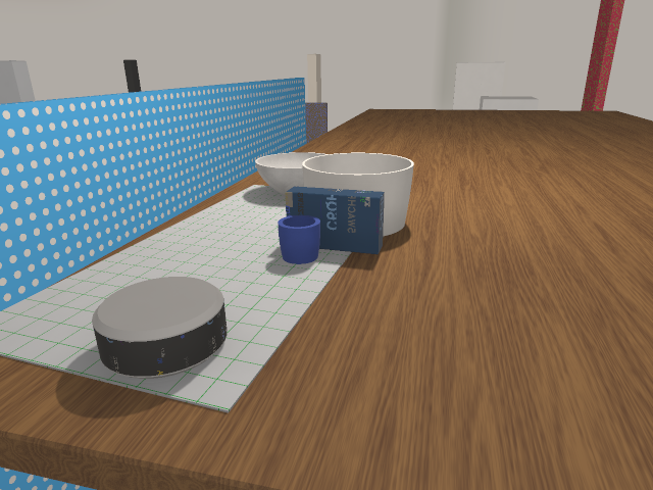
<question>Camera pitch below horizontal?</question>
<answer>Approx. 21 deg.</answer>
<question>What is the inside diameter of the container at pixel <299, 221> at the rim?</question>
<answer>Approx. 0.03 m.</answer>
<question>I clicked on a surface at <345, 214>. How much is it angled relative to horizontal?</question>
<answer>Approx. 90 deg.</answer>
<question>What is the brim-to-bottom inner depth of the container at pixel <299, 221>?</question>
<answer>Approx. 0.03 m.</answer>
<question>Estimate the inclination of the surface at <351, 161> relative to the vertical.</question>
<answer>Approx. 3 deg.</answer>
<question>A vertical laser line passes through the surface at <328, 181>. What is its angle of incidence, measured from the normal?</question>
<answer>Approx. 87 deg.</answer>
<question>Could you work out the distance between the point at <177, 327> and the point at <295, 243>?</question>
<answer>Approx. 0.18 m.</answer>
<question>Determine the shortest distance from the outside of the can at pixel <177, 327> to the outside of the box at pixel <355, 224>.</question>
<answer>Approx. 0.16 m.</answer>
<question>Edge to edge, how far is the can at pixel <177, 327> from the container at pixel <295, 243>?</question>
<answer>Approx. 0.12 m.</answer>
